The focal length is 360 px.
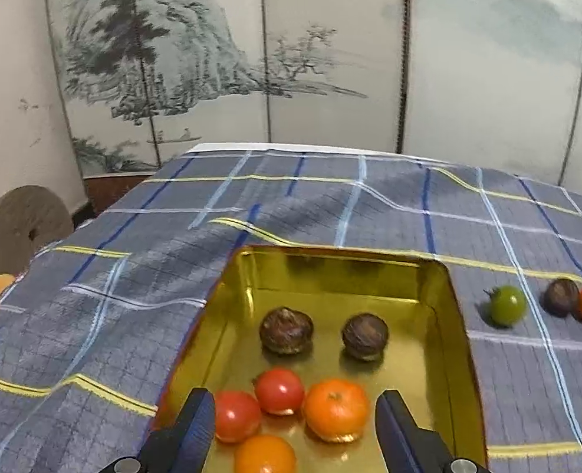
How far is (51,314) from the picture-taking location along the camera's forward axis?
272 millimetres

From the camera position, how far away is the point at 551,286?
29.2cm

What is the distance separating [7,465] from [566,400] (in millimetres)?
408

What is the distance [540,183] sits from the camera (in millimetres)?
582

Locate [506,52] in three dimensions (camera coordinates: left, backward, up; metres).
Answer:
(-0.538, -0.725, 0.502)

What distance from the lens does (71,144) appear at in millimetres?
1514

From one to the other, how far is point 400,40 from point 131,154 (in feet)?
3.833

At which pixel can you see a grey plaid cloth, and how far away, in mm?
[558,375], 224 mm

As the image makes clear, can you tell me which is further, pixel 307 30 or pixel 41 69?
pixel 41 69

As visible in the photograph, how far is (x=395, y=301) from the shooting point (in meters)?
0.306

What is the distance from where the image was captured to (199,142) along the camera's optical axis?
135.1 cm

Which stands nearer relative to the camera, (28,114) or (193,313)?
(193,313)

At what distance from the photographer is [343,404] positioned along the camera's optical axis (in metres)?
0.189

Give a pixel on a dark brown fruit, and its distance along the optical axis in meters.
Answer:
[561, 296], 0.279 meters

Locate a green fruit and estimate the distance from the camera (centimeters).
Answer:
(507,305), 26.4 centimeters

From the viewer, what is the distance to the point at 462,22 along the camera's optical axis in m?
0.726

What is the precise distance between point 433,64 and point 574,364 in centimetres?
81.3

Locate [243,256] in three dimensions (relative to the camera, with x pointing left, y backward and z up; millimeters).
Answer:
(39, -299, -16)

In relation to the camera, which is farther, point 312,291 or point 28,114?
point 28,114

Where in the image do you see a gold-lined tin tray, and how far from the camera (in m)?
(460, 328), 0.219 m

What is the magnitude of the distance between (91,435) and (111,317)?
12.9cm
